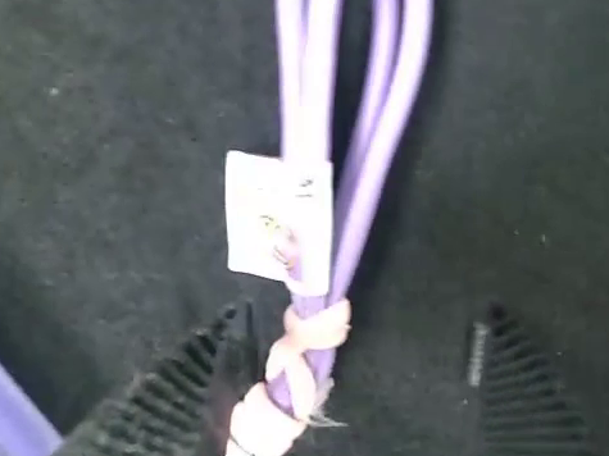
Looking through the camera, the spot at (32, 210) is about 14.0 cm away.
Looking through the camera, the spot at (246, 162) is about 12.3 cm away.
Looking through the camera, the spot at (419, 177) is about 13.7 cm away.
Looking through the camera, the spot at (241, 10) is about 13.4 cm away.
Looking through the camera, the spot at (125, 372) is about 14.5 cm away.
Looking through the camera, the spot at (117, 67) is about 13.6 cm away.
